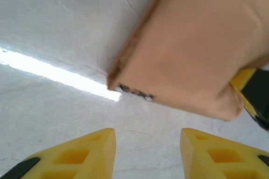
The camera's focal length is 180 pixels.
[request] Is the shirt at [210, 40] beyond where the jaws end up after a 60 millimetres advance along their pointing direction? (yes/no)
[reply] yes
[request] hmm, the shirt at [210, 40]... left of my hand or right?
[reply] right
